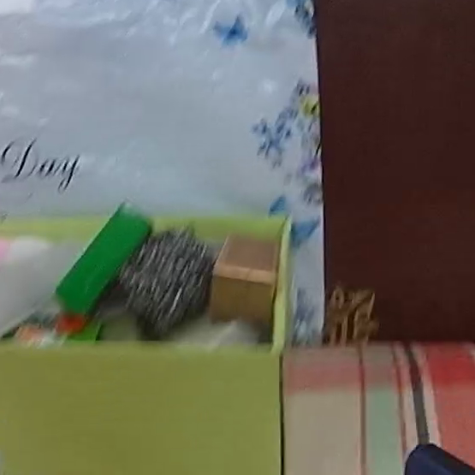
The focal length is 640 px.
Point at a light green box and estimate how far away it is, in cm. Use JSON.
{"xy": [60, 413], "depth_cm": 29.3}
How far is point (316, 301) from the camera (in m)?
0.426
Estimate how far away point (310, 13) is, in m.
0.348
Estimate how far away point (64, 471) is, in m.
0.312
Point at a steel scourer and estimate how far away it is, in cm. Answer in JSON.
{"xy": [166, 282], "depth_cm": 31.1}
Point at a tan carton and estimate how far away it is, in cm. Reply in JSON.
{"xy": [245, 276], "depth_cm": 31.2}
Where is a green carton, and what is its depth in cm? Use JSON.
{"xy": [103, 256], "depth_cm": 32.2}
